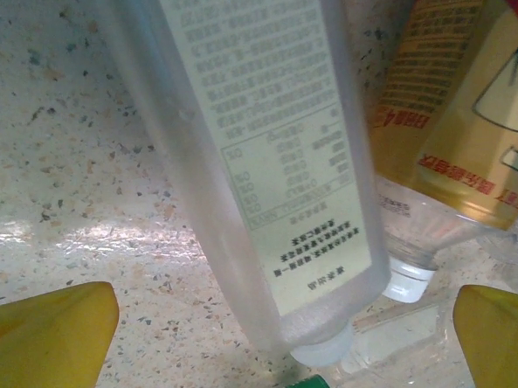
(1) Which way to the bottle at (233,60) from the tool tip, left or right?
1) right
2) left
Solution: 2)
